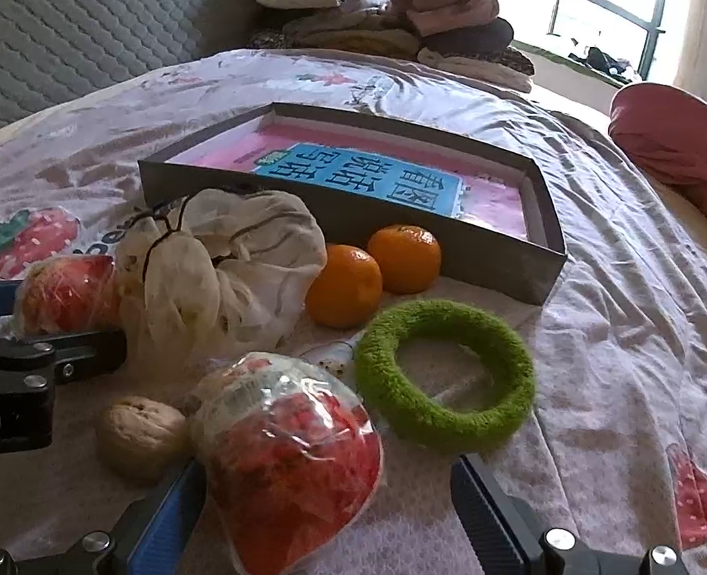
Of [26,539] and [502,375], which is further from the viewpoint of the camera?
[502,375]

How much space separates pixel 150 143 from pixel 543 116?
0.702 m

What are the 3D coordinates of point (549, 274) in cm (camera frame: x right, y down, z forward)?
(11.7, -1.2, 21.6)

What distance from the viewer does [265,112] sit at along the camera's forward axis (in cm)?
42.6

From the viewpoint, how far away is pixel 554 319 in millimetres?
215

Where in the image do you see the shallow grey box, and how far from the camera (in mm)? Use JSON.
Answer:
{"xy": [540, 275], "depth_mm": 219}

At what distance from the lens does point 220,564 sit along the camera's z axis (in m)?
0.096

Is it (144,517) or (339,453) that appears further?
(339,453)

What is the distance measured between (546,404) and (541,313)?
0.236 feet

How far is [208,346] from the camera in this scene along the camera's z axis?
13.6cm

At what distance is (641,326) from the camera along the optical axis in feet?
0.748

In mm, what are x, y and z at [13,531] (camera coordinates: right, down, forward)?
(-133, 87, 87)

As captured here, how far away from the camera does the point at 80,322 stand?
0.131 m

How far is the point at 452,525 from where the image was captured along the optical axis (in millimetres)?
119

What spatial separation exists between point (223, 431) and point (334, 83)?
680mm

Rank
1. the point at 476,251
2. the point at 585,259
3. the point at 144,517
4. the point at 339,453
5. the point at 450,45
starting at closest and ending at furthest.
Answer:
the point at 144,517 < the point at 339,453 < the point at 476,251 < the point at 585,259 < the point at 450,45

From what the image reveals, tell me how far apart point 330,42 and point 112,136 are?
1.072m

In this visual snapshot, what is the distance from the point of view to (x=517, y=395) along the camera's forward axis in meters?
0.146
